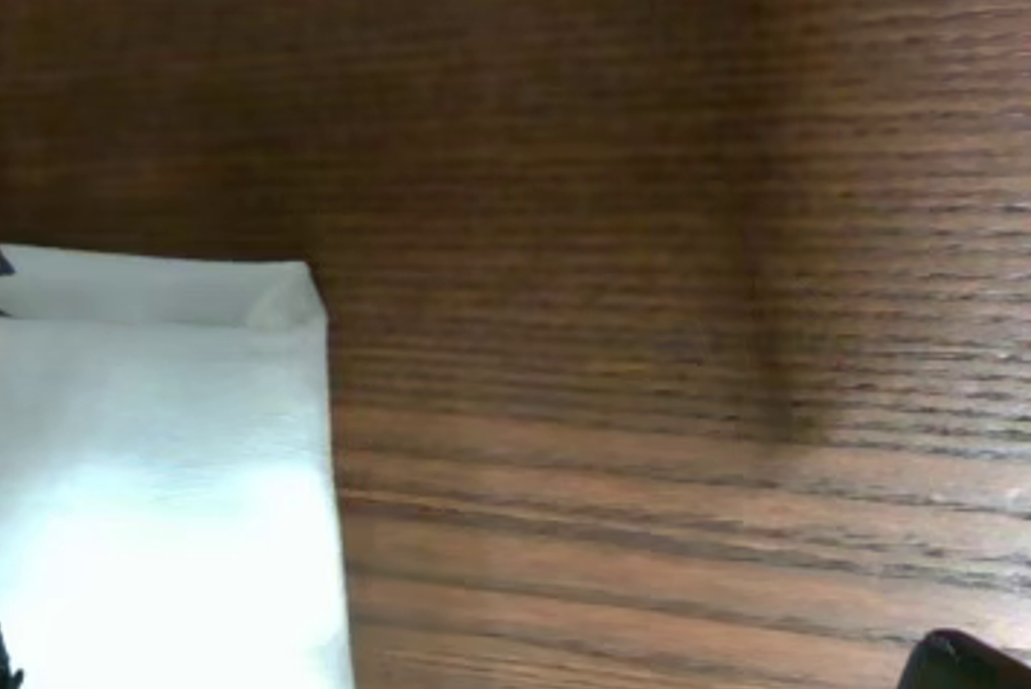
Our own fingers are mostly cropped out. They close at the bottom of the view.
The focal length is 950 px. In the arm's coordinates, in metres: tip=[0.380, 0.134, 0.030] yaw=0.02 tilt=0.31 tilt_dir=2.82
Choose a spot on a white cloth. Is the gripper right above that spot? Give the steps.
White cloth: pixel (88, 391)
Going straight down, the gripper lands at: (540, 492)
Error right in the image ≈ -0.068 m
Error up in the image ≈ 0.009 m
Image right, in the arm's axes = (cos(yaw), sin(yaw)) = (cos(0.02), sin(0.02)) = (1.000, 0.020)
Image up, in the arm's axes = (-sin(yaw), cos(yaw)) = (-0.020, 1.000)
Move = error right * image right + error up * image up = -0.068 * (1.000, 0.020) + 0.009 * (-0.020, 1.000) = (-0.068, 0.008) m
New position = tip + move = (0.380, 0.134) + (-0.068, 0.008) = (0.312, 0.142) m
Distance to move = sqrt((-0.068)^2 + 0.008^2) = 0.068 m
Lined up (within 0.02 m)? 0.068 >= 0.02, so no
